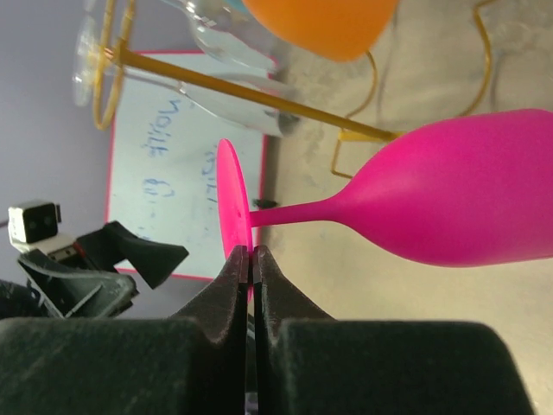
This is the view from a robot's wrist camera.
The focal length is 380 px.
Am I right that pixel (475, 373) is closer to the camera than pixel (96, 86), or not? Reply YES or NO.

YES

Which is the far one, pixel (419, 287) or pixel (121, 41)?

Pixel (419, 287)

At what distance from the camera does pixel (150, 35) appear in inches?

Around 30.5 inches

Tell me if pixel (46, 197) is beyond 16 inches from the camera. Reply YES or NO.

YES

